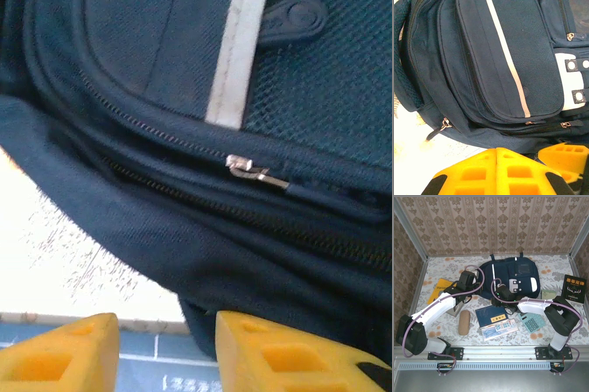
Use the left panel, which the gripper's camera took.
The horizontal and vertical correction to target the blue notebook near 144,364 is 0.9cm to the left and 5.0cm down.
The gripper's remaining advance to be level with the blue notebook near 144,364 is 2.8cm.
